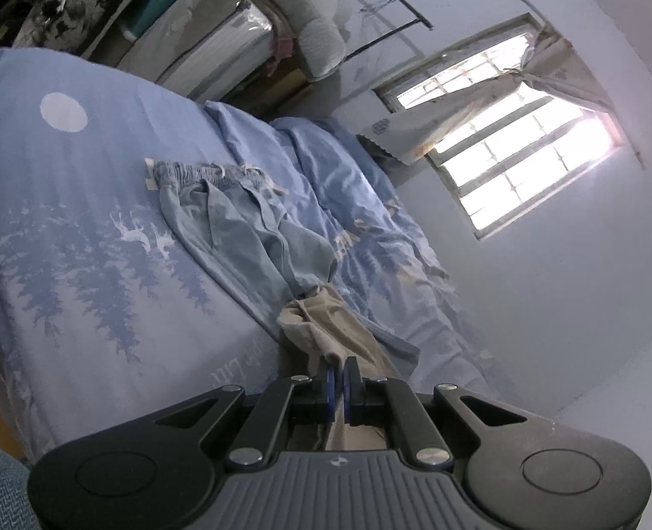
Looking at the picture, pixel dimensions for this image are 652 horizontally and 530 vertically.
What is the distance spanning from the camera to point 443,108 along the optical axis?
1.240 m

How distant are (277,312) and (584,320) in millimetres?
1639

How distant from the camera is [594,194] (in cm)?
118.2

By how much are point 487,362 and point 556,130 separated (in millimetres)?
1305

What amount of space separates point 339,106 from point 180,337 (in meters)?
1.461

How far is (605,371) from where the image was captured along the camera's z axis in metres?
1.230

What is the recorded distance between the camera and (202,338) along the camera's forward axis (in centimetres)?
35.4

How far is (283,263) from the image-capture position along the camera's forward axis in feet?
1.863

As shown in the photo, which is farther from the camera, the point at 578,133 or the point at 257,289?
the point at 578,133

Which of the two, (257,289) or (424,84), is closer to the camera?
(257,289)

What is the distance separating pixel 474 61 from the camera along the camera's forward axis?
137.1 cm

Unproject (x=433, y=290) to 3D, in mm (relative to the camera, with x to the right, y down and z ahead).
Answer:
(401, 92, 1146)

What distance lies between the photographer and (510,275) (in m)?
1.367

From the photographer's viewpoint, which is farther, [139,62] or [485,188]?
[485,188]

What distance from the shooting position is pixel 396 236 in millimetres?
1102

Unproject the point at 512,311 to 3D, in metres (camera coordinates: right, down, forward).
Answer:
(0.926, 0.219, 1.376)

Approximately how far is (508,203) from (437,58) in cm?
85.4
